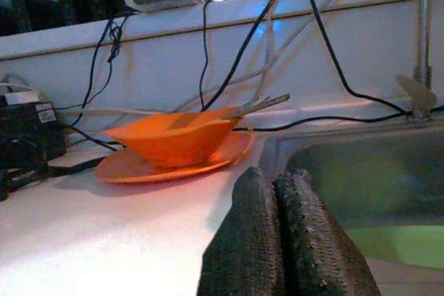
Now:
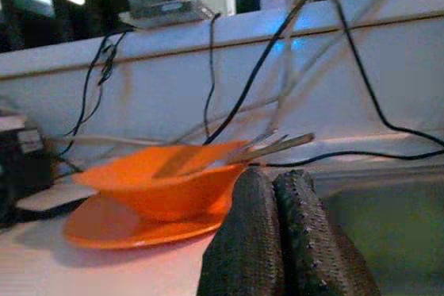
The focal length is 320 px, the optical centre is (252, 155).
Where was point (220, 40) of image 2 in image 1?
[212, 22]
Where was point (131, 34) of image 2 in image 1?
[133, 17]
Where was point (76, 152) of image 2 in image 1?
[85, 123]
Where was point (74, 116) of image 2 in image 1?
[83, 91]
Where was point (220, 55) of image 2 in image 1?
[212, 35]
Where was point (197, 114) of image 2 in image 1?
[194, 87]
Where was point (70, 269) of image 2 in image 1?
[108, 198]
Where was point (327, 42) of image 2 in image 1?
[301, 24]
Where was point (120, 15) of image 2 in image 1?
[126, 0]
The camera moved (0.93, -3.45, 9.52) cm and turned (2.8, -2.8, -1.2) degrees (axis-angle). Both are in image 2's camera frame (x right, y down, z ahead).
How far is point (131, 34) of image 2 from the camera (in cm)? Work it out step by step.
Match in image 1: (133, 17)
Lens distortion: small
Corrected for the turn = (133, 17) rotated by (-2.8, 2.8, 1.2) degrees = (155, 35)
Disparity in x = 155 - 131 = 24 px
Pixels from centre = 155 - 252 = -97 px
Depth = (focal length * move right - pixels from centre * move ahead) / disparity = (320 * 0.93 - (-97) * 9.52) / 24 = (297.6 - (-923.44)) / 24 = 1221.04 / 24 = 50.9 cm
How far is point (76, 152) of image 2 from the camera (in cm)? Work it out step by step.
Match in image 1: (85, 123)
Lens distortion: small
Corrected for the turn = (85, 123) rotated by (-2.8, 2.8, 1.2) degrees = (106, 136)
Disparity in x = 106 - 76 = 30 px
Pixels from centre = 106 - 252 = -146 px
Depth = (focal length * move right - pixels from centre * move ahead) / disparity = (320 * 0.93 - (-146) * 9.52) / 30 = (297.6 - (-1389.92)) / 30 = 1687.52 / 30 = 56.3 cm
